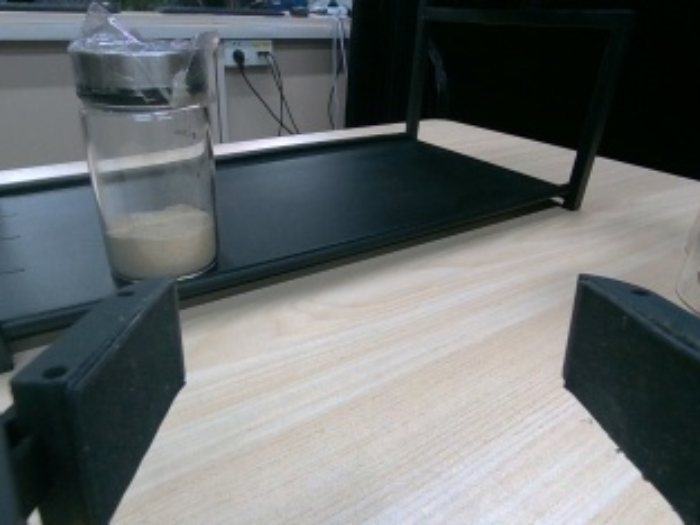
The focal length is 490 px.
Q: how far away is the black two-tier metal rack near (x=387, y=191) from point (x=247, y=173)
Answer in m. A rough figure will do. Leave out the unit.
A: 0.12
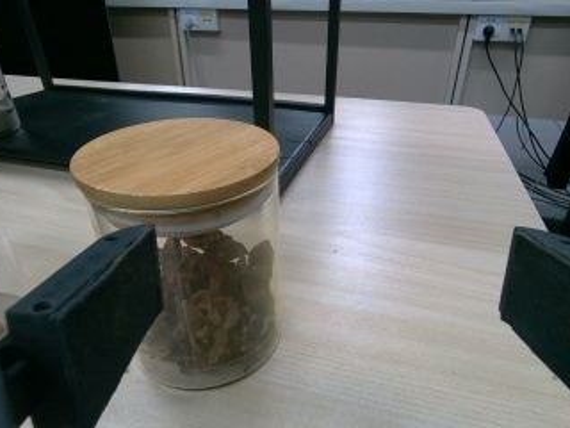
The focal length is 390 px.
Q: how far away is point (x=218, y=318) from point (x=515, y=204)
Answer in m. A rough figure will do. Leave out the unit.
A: 0.24
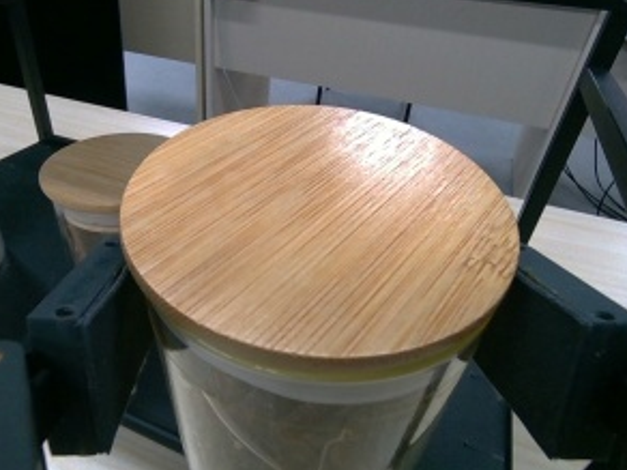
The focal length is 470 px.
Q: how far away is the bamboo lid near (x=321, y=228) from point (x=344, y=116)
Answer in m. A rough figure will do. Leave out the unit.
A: 0.03
